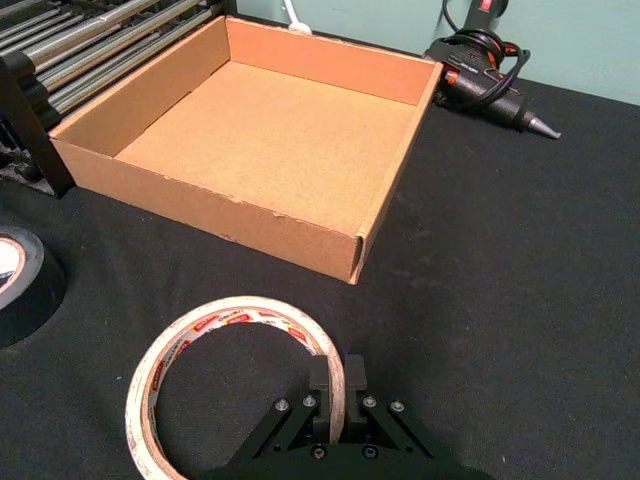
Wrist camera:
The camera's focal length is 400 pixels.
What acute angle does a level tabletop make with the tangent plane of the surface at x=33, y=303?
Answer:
Around 88°.
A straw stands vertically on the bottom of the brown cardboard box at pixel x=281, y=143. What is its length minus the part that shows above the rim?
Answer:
Around 37 mm.
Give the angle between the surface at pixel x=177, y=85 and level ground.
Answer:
Around 89°.
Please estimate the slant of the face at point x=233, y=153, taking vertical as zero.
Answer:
Around 90°.
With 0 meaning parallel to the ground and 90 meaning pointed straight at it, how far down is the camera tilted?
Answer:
Around 50°.
